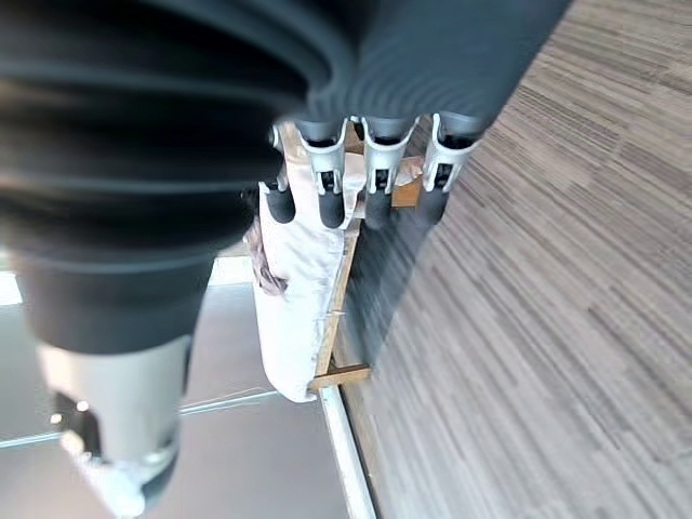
Comparing how far the point at (344, 234) and the point at (224, 430) are from the camera, the nearer is the point at (344, 234).
With the point at (553, 93) set to zero depth, the point at (404, 284) sits at 595 mm.
In terms of distance to the camera, between the point at (164, 154) and the point at (473, 274) the larger belongs to the point at (473, 274).
The estimated depth of the point at (454, 191) from the camera is 973 mm.
The segment joining the point at (344, 234) and the point at (404, 284) has a length of 390 mm.
